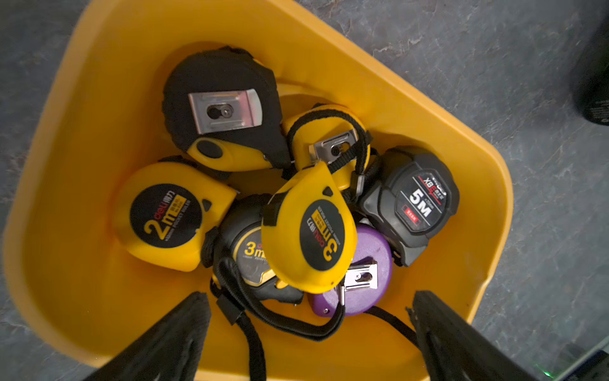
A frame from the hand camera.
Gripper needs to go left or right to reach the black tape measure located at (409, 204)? Right
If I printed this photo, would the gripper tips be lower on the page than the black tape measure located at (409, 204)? Yes
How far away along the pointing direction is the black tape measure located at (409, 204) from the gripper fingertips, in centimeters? ~6.7 cm
